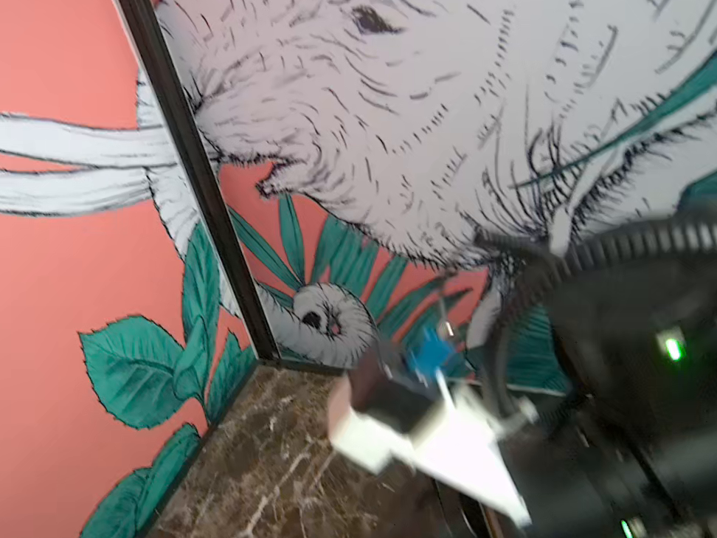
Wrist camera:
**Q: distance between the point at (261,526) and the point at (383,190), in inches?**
I'd say 17.7 in.

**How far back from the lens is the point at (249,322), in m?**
Estimated at 0.919 m.

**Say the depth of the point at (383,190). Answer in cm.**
I'd estimate 69.7 cm.

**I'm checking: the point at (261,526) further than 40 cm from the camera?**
Yes.

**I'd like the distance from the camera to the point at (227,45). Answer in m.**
Close to 0.663 m.

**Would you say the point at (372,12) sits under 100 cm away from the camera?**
Yes.

